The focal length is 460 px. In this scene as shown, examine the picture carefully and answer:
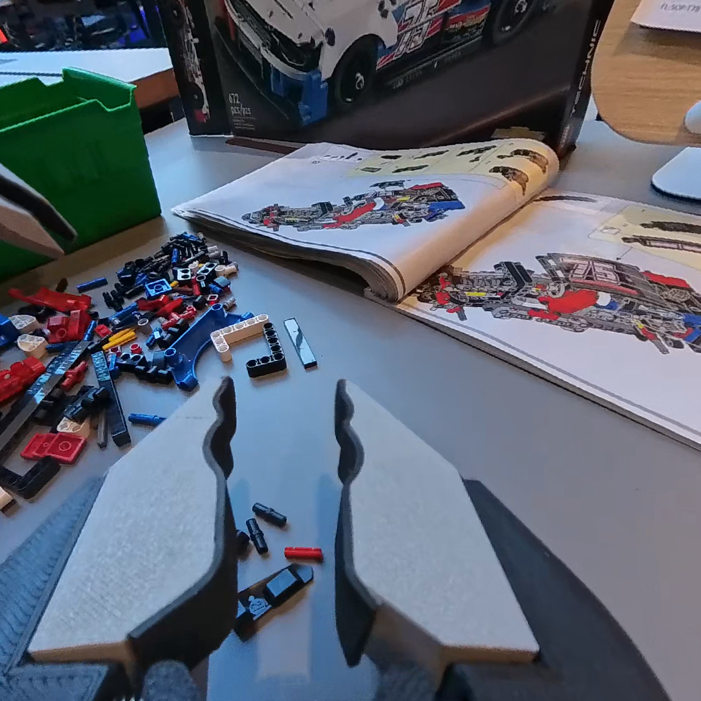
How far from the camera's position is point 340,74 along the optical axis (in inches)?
19.96

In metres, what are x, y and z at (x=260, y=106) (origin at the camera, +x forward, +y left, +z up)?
(0.574, 0.110, 0.274)

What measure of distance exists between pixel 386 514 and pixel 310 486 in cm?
12.7

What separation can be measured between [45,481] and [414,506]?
21.1cm

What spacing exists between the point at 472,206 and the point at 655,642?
0.878 feet

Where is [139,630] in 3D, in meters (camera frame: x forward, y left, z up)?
(0.055, 0.030, -0.039)

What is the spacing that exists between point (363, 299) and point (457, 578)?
0.846 ft

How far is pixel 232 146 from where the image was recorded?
1.936 feet

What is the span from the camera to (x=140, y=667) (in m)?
0.053

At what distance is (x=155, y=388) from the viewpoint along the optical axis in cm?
26.2

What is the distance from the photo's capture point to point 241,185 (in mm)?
472

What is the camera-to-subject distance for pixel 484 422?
0.757ft

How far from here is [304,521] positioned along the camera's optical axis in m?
0.190

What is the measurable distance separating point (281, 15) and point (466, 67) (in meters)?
0.197

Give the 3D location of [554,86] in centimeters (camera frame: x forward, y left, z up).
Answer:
(41.9, -15.0, 19.5)

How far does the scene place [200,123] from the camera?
0.628 metres

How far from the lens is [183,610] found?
0.194 ft
